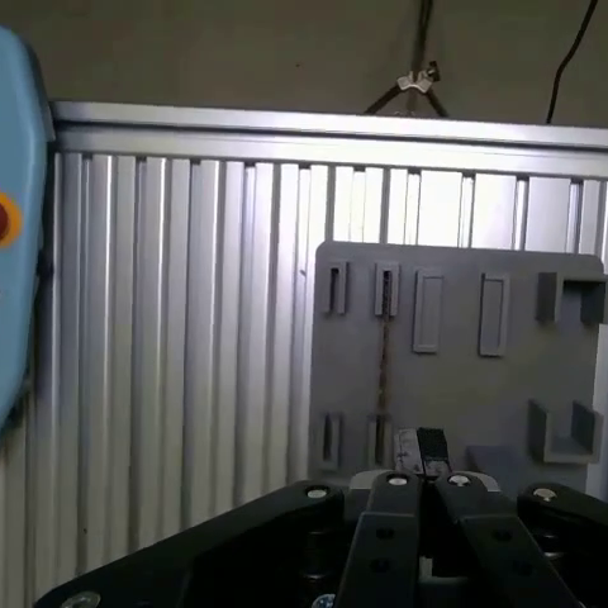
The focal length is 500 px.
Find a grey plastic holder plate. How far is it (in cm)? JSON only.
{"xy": [493, 332], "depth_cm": 35.3}
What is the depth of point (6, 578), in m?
0.38
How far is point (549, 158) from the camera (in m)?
0.36
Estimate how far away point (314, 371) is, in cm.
36.2
